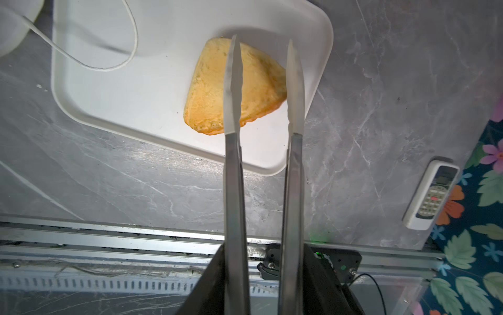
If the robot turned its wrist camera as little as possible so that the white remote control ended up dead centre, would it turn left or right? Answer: Right
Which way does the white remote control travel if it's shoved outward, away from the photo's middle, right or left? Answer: Right
